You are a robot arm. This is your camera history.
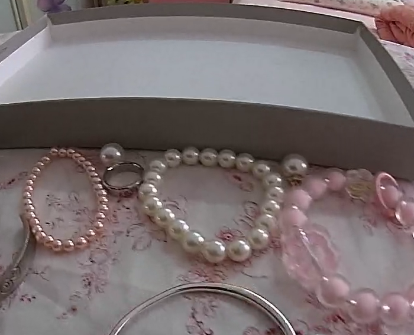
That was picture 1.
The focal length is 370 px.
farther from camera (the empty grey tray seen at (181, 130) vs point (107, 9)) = point (107, 9)
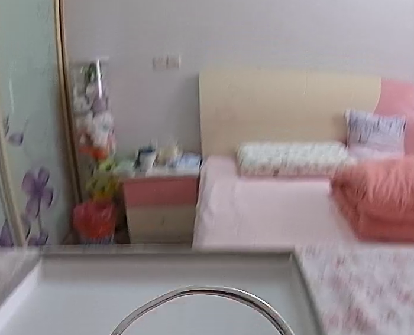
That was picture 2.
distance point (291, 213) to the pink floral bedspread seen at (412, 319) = 112.7 cm
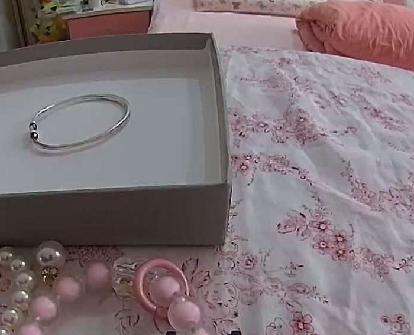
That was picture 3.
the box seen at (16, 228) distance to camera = 14.2 cm
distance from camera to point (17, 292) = 12.9 cm
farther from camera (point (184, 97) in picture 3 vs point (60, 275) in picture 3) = point (184, 97) in picture 3
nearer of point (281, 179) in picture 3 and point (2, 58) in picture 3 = point (281, 179) in picture 3
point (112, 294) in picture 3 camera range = 13.5 cm
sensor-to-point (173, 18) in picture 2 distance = 222.8 cm
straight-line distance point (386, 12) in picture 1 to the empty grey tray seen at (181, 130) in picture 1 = 144.4 cm
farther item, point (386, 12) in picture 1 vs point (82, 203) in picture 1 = point (386, 12) in picture 1
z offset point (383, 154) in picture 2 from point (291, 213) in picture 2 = 60.9 cm
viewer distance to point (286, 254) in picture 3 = 15.4 cm
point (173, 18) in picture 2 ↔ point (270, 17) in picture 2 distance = 60.7 cm
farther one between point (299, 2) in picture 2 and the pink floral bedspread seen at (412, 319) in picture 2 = point (299, 2) in picture 2
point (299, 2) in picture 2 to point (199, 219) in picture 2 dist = 161.7 cm
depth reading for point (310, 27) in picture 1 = 33.0 cm
